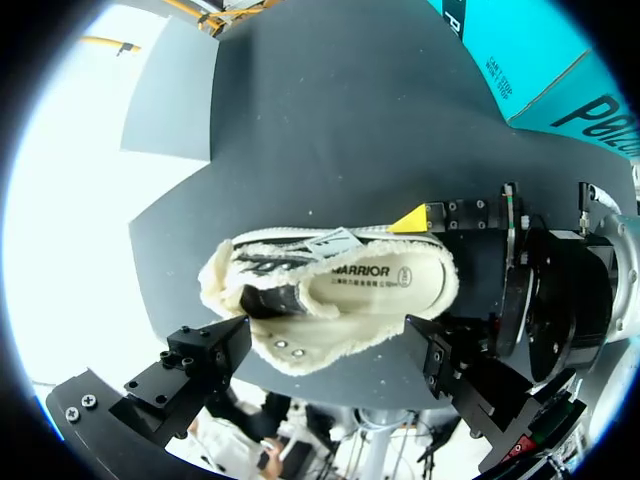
Taking depth into account, the surface at 382,133 and the surface at 401,341 are 0.207 m apart.
Measured from the camera, the surface at 339,290 is 0.180 m away.
distance from the surface at 339,290 to the surface at 224,328 is roughly 0.113 m
